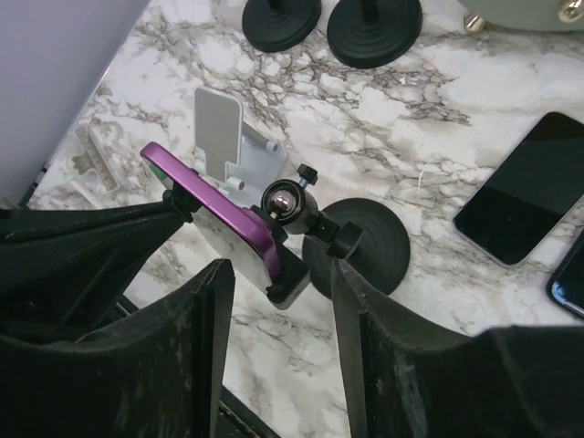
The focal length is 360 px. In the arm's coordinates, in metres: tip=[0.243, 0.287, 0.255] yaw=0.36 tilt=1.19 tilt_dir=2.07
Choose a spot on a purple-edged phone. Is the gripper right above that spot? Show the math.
Purple-edged phone: pixel (234, 230)
Spot straight below the gripper: (280, 268)
Error right in the image ≈ -0.009 m
Error up in the image ≈ 0.011 m
Image right, in the arm's axes = (cos(yaw), sin(yaw)) = (cos(0.36), sin(0.36)) = (0.936, 0.352)
Image up, in the arm's axes = (-sin(yaw), cos(yaw)) = (-0.352, 0.936)
Move = error right × image right + error up × image up = -0.009 × (0.936, 0.352) + 0.011 × (-0.352, 0.936) = (-0.012, 0.007) m
Goal = tip + move = (0.243, 0.287) + (-0.012, 0.007) = (0.231, 0.294) m
Length of the move = √((-0.012)² + 0.007²) = 0.014 m
Lined up (within 0.02 m)? 0.014 < 0.02, so yes
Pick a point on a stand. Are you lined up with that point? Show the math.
Stand: pixel (370, 32)
Spot straight below the gripper: (280, 268)
Error right in the image ≈ 0.026 m
Error up in the image ≈ 0.305 m
Image right, in the arm's axes = (cos(yaw), sin(yaw)) = (cos(0.36), sin(0.36)) = (0.936, 0.352)
Image up, in the arm's axes = (-sin(yaw), cos(yaw)) = (-0.352, 0.936)
Move = error right × image right + error up × image up = 0.026 × (0.936, 0.352) + 0.305 × (-0.352, 0.936) = (-0.083, 0.295) m
Goal = tip + move = (0.243, 0.287) + (-0.083, 0.295) = (0.160, 0.582) m
Length of the move = √((-0.083)² + 0.295²) = 0.306 m
Lined up (within 0.02 m)? 0.306 ≥ 0.02, so no
